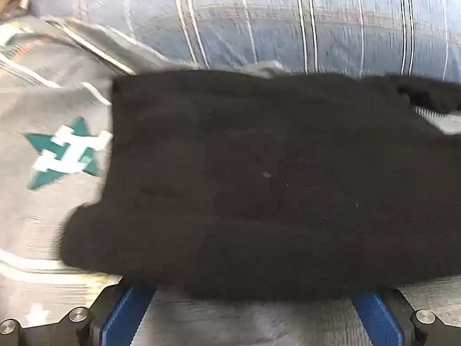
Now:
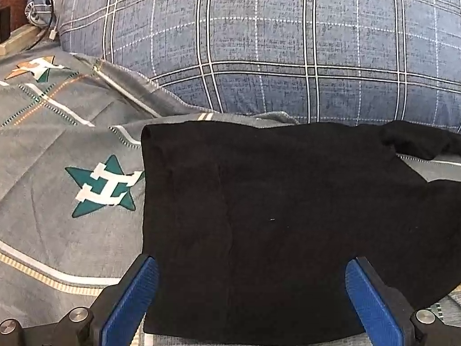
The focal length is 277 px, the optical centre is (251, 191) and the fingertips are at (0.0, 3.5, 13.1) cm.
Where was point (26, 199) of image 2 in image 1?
out of view
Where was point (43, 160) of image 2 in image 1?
out of view
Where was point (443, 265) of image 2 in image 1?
out of view
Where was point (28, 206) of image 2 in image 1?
out of view
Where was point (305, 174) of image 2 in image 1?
[310, 122]
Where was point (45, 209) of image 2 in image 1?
out of view
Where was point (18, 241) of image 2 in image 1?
out of view
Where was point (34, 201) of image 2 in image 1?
out of view
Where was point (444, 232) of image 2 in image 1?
out of view
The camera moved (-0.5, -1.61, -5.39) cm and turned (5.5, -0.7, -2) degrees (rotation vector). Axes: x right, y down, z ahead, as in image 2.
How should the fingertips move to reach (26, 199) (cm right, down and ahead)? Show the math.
In image 1: out of view, so can't triangulate
Estimated depth ≈ 19.6 cm
Right of the camera ≈ -21.2 cm
Down from the camera ≈ 0.8 cm
From the fingertips = (right, down, depth) − fingertips = (-21.2, 0.8, 19.6) − (0.0, 3.5, 13.1) = (-21.2, -2.7, 6.5) cm
Between the fingers? no
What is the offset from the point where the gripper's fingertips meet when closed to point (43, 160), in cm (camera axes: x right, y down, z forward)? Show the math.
In image 1: out of view, so can't triangulate
Estimated depth ≈ 22.8 cm
Right of the camera ≈ -21.9 cm
Down from the camera ≈ -3.2 cm
From the fingertips = (right, down, depth) − fingertips = (-21.9, -3.2, 22.8) − (0.0, 3.5, 13.1) = (-21.9, -6.7, 9.7) cm
Between the fingers? no
